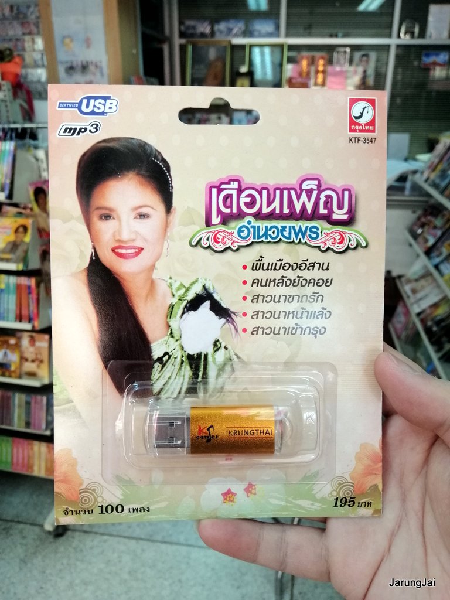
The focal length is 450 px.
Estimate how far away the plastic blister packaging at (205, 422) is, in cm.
17.2
